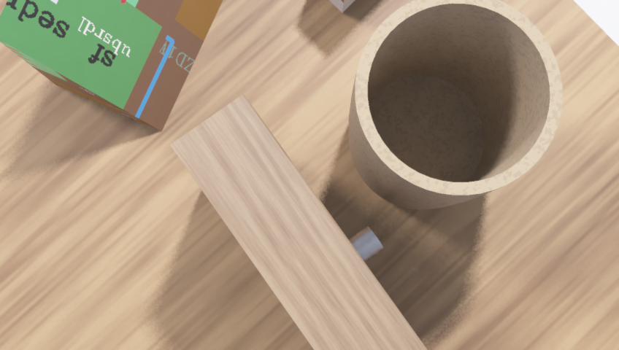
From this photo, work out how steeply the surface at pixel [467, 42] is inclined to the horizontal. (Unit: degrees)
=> 89°
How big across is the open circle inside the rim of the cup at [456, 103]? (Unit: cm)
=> 6 cm
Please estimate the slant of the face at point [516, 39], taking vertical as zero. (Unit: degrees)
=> 0°
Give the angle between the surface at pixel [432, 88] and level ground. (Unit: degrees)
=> 0°
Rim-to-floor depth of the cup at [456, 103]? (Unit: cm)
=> 9 cm
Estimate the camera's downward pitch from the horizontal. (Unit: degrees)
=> 83°
